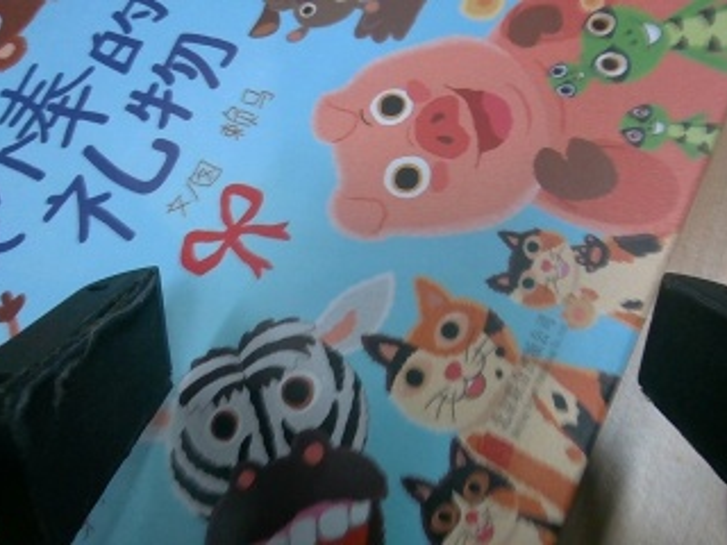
Report the depth value at the surface at (632, 455).
10.3 cm

For the log: distance between the surface at (632, 455) and the surface at (591, 196)?
5.6 cm

How far apart are the surface at (96, 200) and the surface at (614, 225) in real space, point to point?
12.2 cm

Give me the depth of the surface at (600, 314).
10.0 cm

Report the point-to-point distance between the surface at (80, 141) and the surface at (646, 303).
14.2 cm

How far away does the surface at (591, 196) sit from the point where this was shot?
10.9 cm

